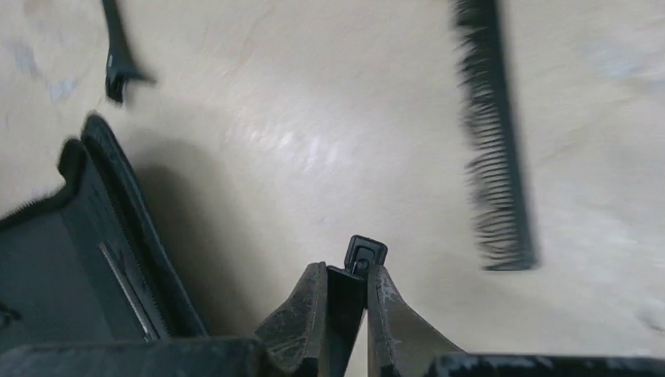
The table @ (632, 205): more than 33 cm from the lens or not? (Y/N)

N

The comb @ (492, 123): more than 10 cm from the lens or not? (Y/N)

Y

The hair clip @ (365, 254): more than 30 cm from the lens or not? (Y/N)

N

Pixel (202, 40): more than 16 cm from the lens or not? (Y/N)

Y

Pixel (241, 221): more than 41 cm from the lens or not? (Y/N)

N

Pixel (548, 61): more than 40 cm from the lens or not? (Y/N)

N

